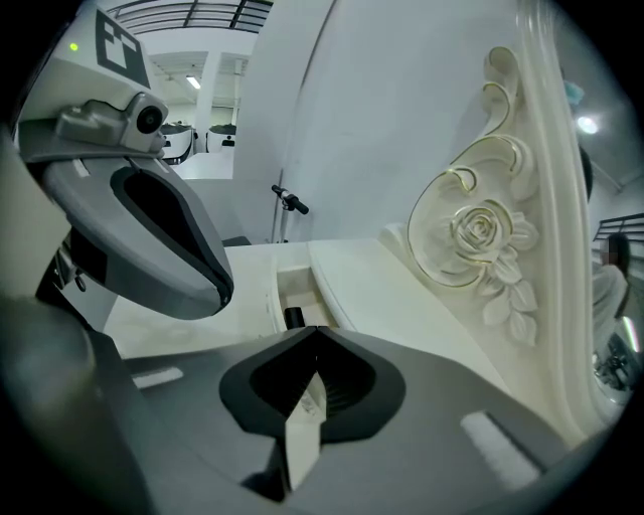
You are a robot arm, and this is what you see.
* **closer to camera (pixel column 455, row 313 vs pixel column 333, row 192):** pixel column 455, row 313
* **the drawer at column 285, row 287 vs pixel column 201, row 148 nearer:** drawer at column 285, row 287
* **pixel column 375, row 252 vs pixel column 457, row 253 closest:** pixel column 457, row 253
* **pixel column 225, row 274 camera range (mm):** 70
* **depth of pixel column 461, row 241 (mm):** 122
